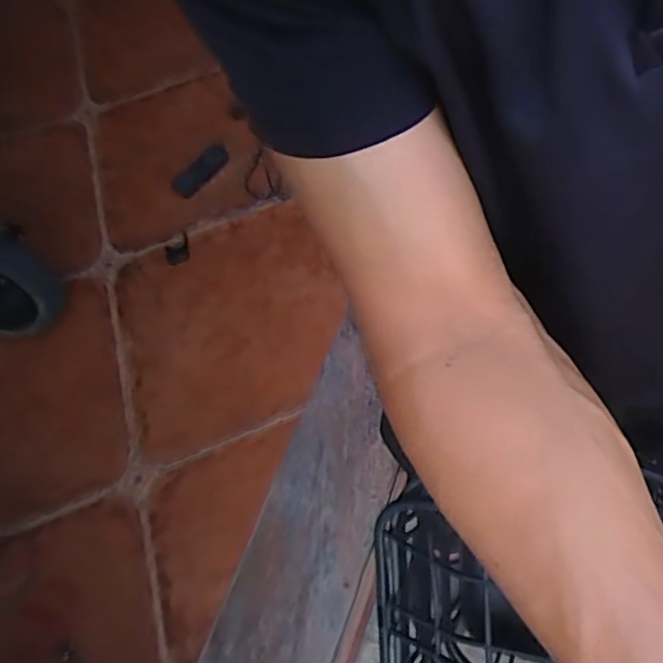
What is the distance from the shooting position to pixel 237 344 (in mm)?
1272

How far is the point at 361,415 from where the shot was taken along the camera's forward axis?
117.0 cm

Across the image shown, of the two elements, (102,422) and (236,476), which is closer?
(236,476)

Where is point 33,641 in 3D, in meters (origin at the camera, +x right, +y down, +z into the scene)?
(-0.418, 0.445, 1.093)

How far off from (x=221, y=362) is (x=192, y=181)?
1.377ft

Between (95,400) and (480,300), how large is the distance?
1190mm

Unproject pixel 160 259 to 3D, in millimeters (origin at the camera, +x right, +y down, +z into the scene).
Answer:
(-331, -155, 1357)

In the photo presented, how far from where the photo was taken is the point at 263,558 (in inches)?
43.06

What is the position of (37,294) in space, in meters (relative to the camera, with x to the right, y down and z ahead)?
(-0.530, -0.080, 1.309)

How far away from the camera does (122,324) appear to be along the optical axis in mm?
1305

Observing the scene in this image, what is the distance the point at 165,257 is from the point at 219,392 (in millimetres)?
319

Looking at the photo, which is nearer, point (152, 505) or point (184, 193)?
point (152, 505)

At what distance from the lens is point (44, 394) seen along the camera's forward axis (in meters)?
1.25

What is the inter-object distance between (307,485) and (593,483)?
91.5 cm

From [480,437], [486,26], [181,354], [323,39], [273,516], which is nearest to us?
[486,26]

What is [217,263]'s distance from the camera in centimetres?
133.5

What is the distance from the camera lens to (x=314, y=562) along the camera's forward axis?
3.557 feet

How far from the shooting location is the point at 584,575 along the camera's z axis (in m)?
0.23

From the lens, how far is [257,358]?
1.26 metres

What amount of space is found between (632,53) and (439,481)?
17.4cm

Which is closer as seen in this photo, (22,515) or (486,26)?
(486,26)

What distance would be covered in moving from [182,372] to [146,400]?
0.248 feet

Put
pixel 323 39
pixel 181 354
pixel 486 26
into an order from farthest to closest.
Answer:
pixel 181 354 > pixel 323 39 > pixel 486 26
